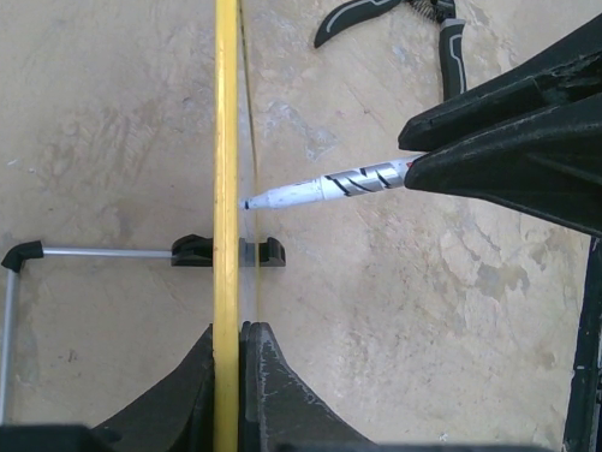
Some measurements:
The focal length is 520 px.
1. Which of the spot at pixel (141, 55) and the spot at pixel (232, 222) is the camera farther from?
spot at pixel (141, 55)
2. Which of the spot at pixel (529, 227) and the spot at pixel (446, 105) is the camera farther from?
spot at pixel (529, 227)
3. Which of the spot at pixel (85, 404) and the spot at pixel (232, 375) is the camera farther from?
spot at pixel (85, 404)
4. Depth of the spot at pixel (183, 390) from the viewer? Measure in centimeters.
9.3
